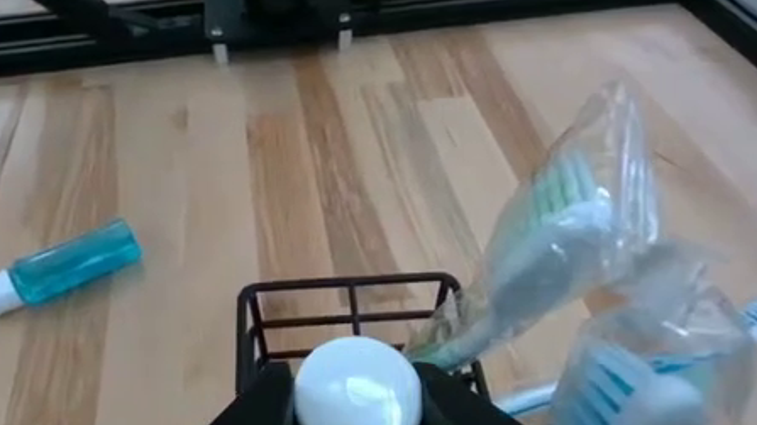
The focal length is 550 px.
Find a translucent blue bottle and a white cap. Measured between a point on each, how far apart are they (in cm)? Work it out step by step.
Translucent blue bottle: at (41, 275), depth ≈ 30.5 cm
White cap: at (358, 381), depth ≈ 9.4 cm
Gap in the image plane ≈ 15.6 cm
Depth gap = 30.5 - 9.4 = 21.1 cm
Total distance = √(gap in the image plane² + depth gap²) = √(15.6² + 21.1²) = 26.2 cm
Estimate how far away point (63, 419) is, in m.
0.27
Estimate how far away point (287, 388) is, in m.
0.09
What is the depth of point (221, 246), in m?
0.34
